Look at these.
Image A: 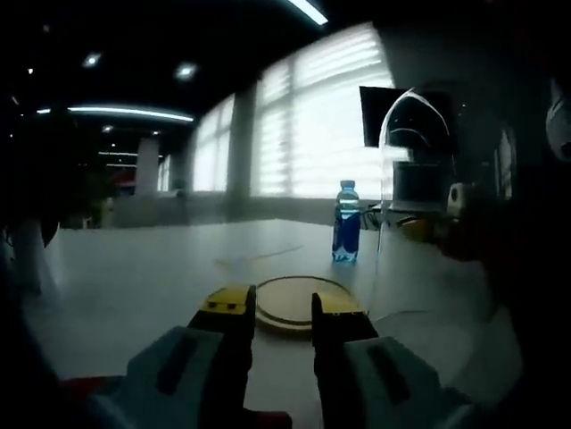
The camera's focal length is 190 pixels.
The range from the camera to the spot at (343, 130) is 1.55 metres.
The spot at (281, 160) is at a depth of 2.11 metres.
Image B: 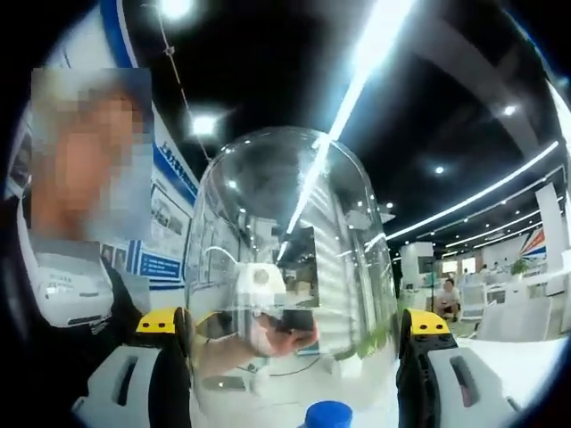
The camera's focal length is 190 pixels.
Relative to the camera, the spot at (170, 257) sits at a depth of 2.22 metres.
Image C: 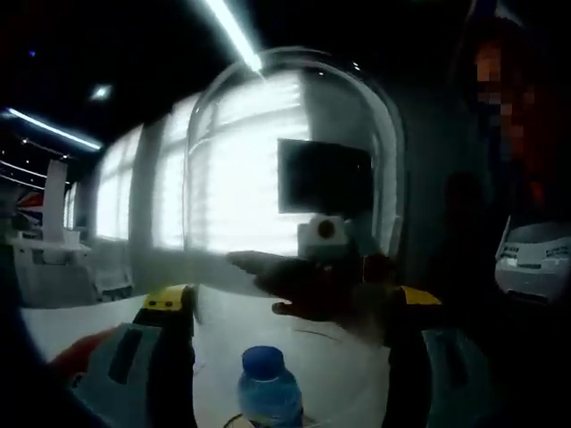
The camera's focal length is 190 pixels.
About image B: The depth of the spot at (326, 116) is 1.94 metres.
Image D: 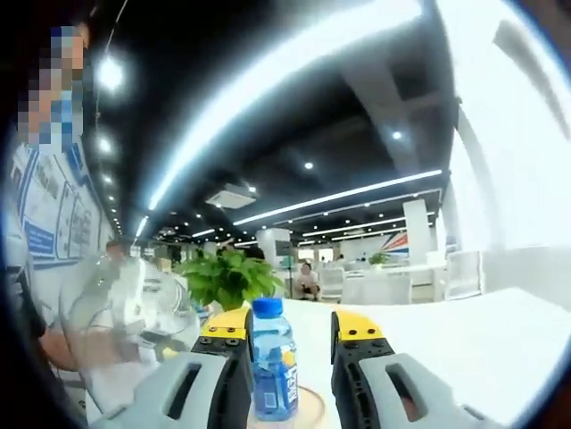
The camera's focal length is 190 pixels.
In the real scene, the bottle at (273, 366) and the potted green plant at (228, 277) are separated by 0.44 metres, point to point.
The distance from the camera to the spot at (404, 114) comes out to 2.03 metres.
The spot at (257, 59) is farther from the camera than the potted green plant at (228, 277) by 0.83 metres.
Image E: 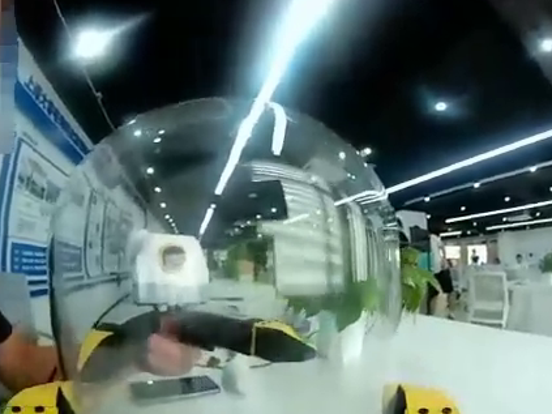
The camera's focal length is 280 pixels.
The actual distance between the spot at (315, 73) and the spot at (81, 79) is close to 2.36 metres.
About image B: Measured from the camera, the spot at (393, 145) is 2.17 metres away.
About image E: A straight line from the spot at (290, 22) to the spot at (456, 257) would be 5.34 metres long.
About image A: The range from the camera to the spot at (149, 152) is 3.99 metres.
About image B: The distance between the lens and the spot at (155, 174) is 1.71 metres.
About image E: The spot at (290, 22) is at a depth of 1.94 metres.
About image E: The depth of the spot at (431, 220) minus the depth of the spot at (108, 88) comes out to 3.07 metres.
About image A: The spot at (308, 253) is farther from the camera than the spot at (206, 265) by 0.15 metres.
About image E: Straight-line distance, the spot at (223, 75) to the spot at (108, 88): 1.27 metres.
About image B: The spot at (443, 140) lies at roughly 1.79 metres from the camera.
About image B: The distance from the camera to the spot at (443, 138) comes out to 1.75 metres.
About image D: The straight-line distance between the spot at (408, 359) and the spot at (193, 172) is 3.80 metres.
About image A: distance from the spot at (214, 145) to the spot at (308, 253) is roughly 3.46 metres
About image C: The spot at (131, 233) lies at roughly 1.83 metres from the camera.
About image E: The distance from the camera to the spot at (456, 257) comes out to 4.93 metres.
